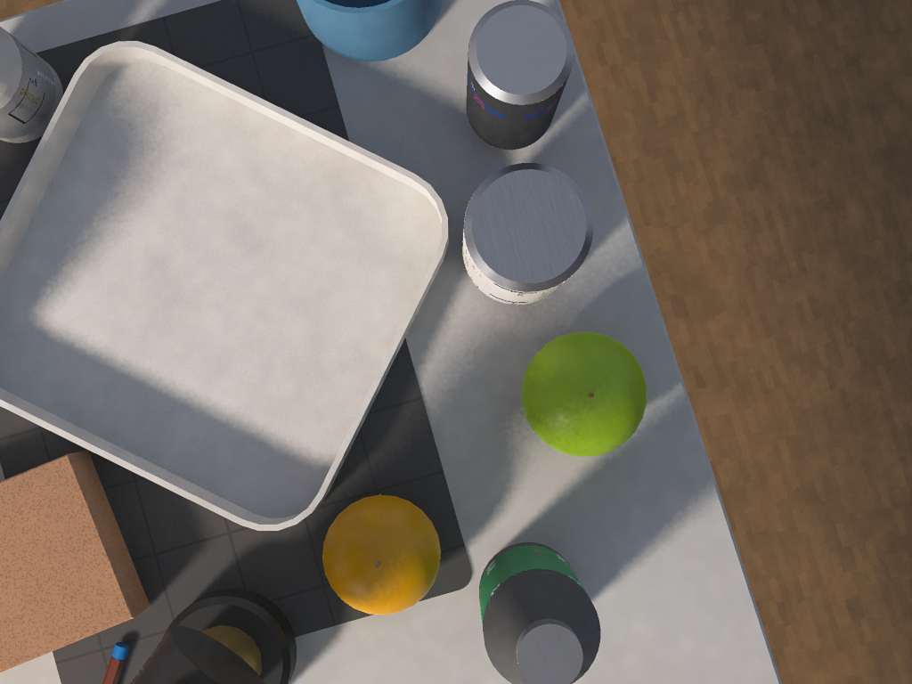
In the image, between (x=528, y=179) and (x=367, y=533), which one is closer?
(x=528, y=179)

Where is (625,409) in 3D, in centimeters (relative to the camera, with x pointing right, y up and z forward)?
(9.4, -3.7, 69.8)

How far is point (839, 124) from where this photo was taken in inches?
65.01

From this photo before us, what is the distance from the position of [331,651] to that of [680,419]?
0.821 feet

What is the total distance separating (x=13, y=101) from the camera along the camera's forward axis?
2.278 ft

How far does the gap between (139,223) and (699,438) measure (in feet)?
1.180

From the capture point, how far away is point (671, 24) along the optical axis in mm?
1655

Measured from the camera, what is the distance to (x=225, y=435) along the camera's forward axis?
2.473ft

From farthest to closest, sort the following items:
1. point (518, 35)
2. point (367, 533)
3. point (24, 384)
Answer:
1. point (24, 384)
2. point (367, 533)
3. point (518, 35)

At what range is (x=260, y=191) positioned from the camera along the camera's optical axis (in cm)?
75.8

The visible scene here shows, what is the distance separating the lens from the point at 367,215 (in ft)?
2.485

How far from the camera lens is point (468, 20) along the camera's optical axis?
0.765 m

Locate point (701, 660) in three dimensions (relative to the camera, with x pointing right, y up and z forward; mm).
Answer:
(146, -190, 754)

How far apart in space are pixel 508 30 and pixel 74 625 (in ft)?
1.333

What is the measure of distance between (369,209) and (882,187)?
3.562ft

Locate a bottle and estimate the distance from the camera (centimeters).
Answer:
(537, 616), 60.1 centimeters

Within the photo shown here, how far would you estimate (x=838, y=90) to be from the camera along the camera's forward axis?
1.652m
